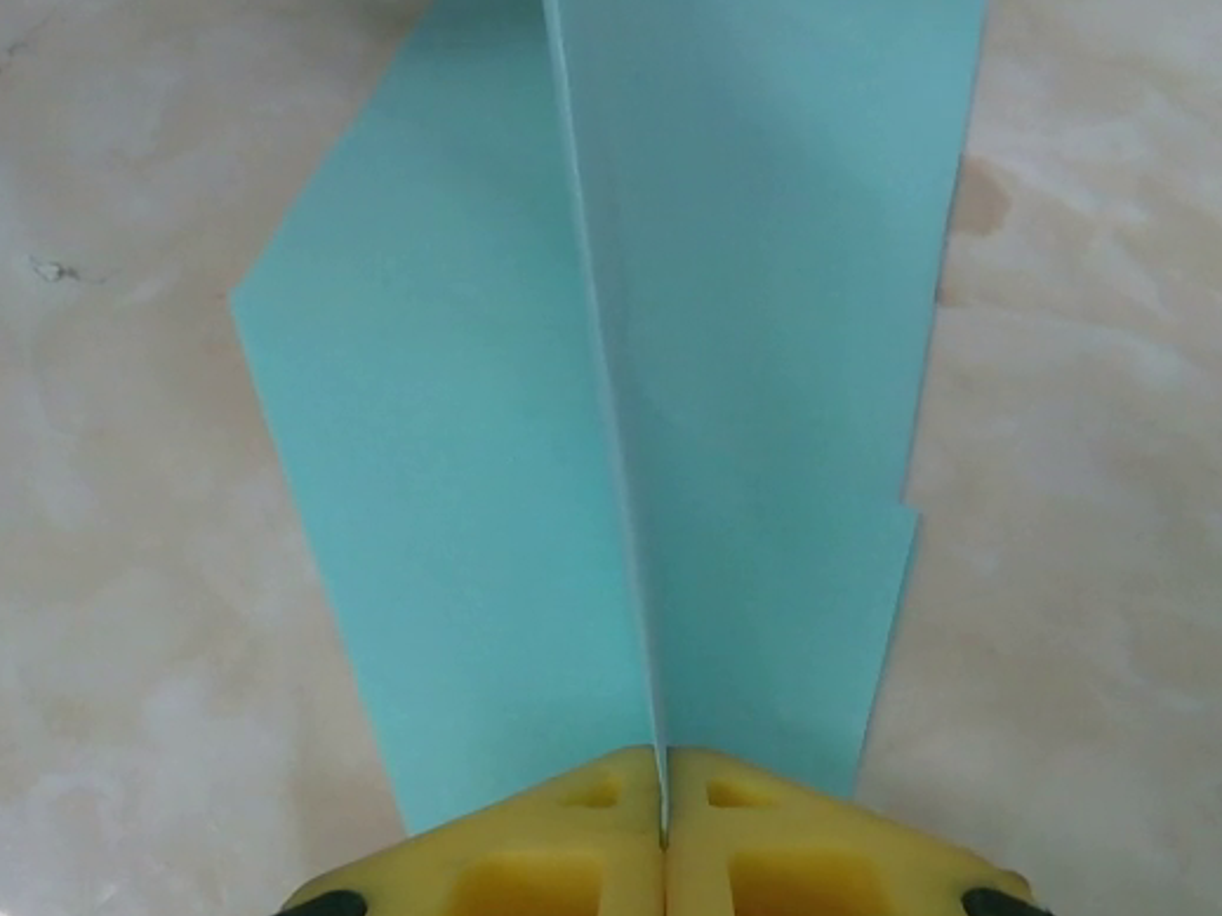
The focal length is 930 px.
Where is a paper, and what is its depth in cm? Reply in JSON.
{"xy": [582, 545], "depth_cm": 11.5}
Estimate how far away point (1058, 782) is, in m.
0.100
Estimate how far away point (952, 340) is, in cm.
12.9
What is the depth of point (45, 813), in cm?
10.2
